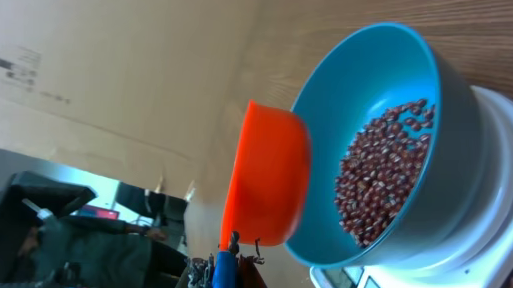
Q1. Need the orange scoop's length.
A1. 53 millimetres

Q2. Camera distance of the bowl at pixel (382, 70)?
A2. 253 millimetres

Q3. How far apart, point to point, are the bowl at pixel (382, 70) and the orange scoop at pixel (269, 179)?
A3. 184 millimetres

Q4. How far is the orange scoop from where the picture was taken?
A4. 121 millimetres

